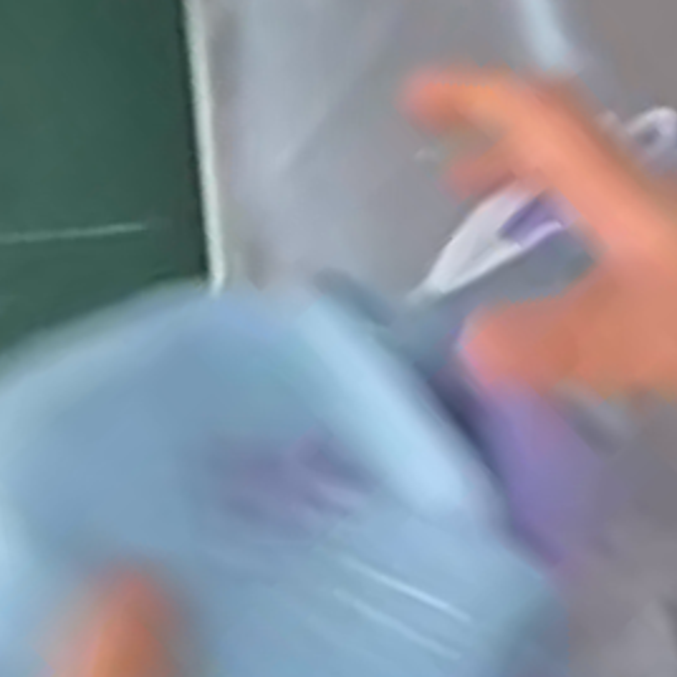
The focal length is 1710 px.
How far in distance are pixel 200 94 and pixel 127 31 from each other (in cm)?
6.2

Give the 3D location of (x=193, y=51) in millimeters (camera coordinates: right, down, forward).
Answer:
(-68, -134, 812)

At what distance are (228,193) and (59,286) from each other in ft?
0.29

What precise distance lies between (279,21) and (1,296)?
0.18 m

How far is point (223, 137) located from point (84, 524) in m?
0.40

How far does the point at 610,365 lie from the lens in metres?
0.42

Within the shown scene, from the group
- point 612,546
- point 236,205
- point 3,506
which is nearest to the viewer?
point 3,506

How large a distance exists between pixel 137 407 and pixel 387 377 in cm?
6.2

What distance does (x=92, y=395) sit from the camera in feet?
1.39

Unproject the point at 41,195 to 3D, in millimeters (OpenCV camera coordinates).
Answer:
(-137, -66, 809)

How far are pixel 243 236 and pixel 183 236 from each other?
0.03 metres

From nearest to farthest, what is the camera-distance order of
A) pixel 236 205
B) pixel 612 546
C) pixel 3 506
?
pixel 3 506 < pixel 612 546 < pixel 236 205

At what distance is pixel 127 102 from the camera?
2.682 feet

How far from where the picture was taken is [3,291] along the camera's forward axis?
788mm

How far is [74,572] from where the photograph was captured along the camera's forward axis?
15.75 inches

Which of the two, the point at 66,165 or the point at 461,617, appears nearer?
the point at 461,617

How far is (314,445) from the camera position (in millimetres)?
425

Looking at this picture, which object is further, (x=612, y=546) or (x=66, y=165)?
(x=66, y=165)

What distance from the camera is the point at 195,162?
79.0 cm

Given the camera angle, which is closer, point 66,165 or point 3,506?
point 3,506

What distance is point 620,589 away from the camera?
2.154 feet

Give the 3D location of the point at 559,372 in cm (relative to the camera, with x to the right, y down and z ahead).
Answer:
(5.5, 0.8, 42.3)

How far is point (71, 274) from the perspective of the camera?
78.7 centimetres
